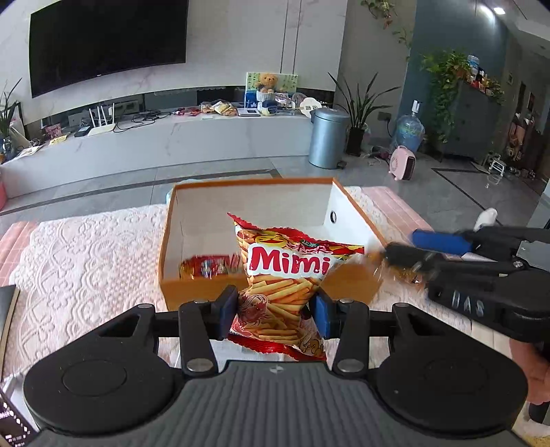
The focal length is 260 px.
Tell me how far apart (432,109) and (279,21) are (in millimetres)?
1788

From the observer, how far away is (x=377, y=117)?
2.140 m

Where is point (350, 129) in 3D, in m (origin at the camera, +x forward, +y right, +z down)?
(1.944, 0.609, -0.834)

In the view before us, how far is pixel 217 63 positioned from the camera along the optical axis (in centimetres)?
147.5

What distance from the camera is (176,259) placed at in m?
0.357

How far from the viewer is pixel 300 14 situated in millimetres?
1380

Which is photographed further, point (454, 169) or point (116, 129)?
point (454, 169)

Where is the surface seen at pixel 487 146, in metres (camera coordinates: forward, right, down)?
(2.429, 2.835, -1.125)

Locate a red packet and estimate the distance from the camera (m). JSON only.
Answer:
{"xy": [206, 266], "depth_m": 0.378}

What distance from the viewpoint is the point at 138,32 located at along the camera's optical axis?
42.13 inches

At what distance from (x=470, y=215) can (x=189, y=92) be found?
224.5 centimetres

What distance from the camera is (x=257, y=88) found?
164.8cm

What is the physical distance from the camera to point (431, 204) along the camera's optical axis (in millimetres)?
1532

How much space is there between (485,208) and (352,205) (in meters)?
2.050

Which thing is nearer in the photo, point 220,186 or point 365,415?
point 365,415

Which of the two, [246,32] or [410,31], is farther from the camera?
[410,31]

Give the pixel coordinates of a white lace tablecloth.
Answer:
[86, 258]

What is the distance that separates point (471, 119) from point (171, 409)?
327.0 centimetres

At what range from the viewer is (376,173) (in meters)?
1.802

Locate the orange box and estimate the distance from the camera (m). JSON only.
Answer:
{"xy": [206, 292], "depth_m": 0.263}
